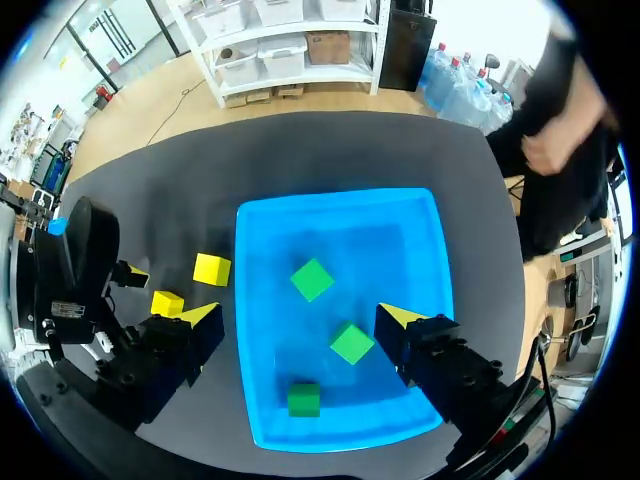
[INFO] the spot at 241,245 range from camera: 160mm
[INFO] the spot at 430,151 / the spot at 139,290 distance: 472mm
[INFO] the spot at 430,151 depth (from camera): 250mm
[INFO] front-most of the spot at 139,290, the spot at 316,102: The spot at 139,290
[INFO] 3D dist the spot at 316,102 to the spot at 283,150: 1199mm
